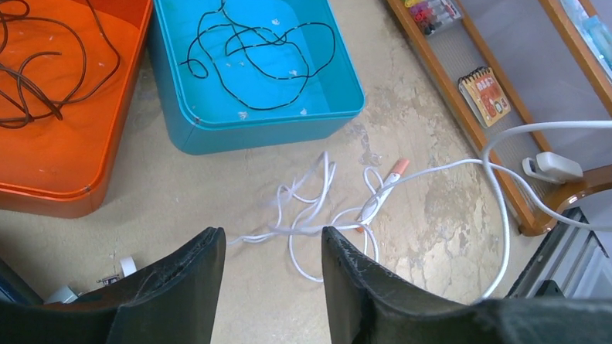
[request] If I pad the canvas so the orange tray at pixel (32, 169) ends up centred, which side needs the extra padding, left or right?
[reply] left
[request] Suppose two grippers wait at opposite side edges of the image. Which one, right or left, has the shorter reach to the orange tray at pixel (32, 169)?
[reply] left
